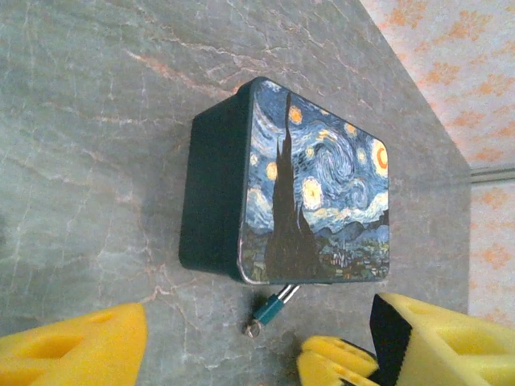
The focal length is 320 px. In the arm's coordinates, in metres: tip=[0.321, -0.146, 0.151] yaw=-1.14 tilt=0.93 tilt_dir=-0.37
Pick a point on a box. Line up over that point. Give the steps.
Box: at (286, 192)
Spot straight below the gripper: (103, 275)
Error right in the picture ≈ 0.086 m
Error up in the picture ≈ 0.050 m
Picture right, in the arm's axes = (cos(yaw), sin(yaw)) = (cos(-1.14), sin(-1.14)) = (0.418, -0.909)
Picture up, in the arm's axes = (-sin(yaw), cos(yaw)) = (0.909, 0.418)
Move = error right × picture right + error up × picture up = 0.086 × (0.418, -0.909) + 0.050 × (0.909, 0.418) = (0.081, -0.057) m
New position = tip + move = (0.321, -0.146) + (0.081, -0.057) = (0.402, -0.203) m
Distance to move = √(0.081² + (-0.057)²) = 0.099 m
Already lined up (within 0.02 m)? 0.099 ≥ 0.02, so no
